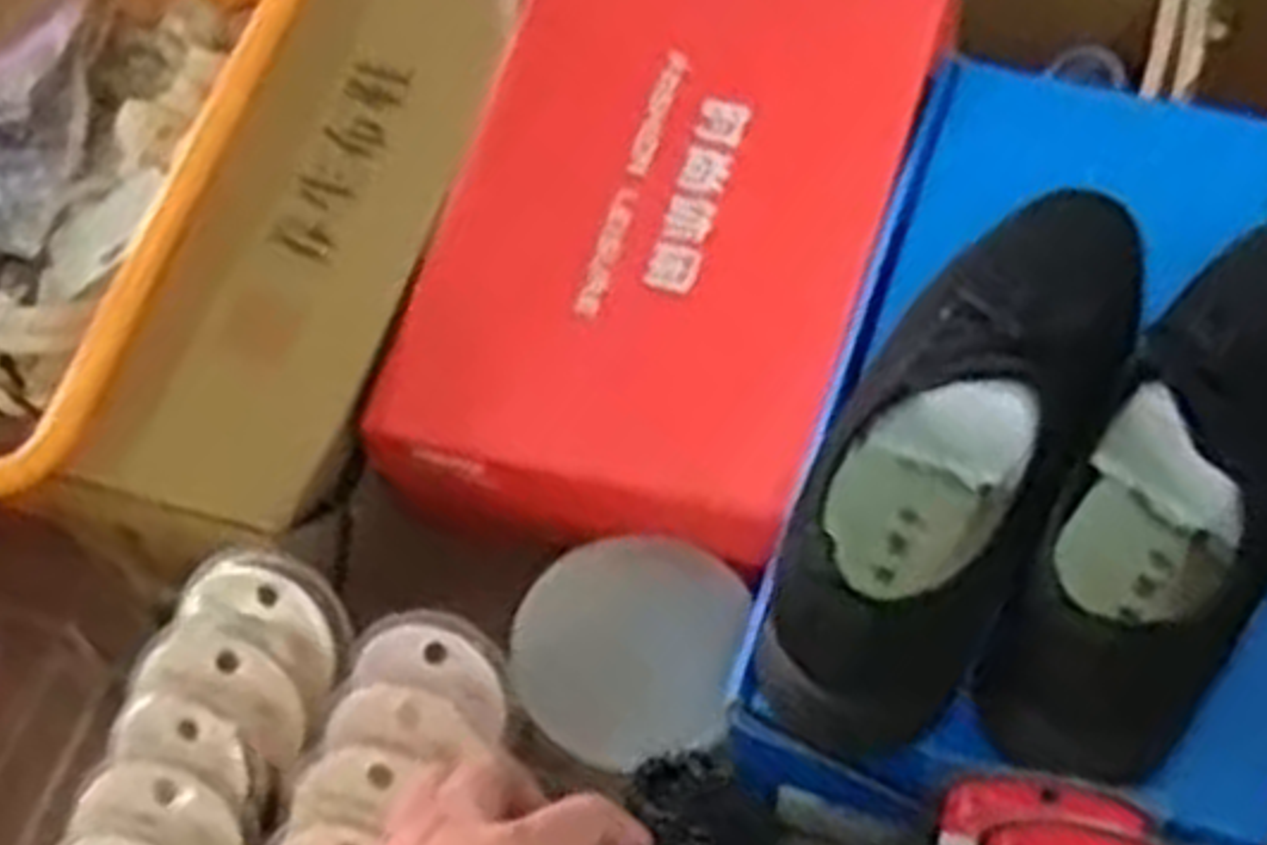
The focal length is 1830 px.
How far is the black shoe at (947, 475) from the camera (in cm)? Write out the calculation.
Edges: (1095, 191), (803, 742)
Real size across the line of sight ≈ 22.7 cm
Size in pixels = sqrt((1095 - 803)^2 + (742 - 191)^2) = 624 px
Distance from the camera = focal length * real size / size in pixels = 1830 * 22.7 / 624 = 66.6 cm
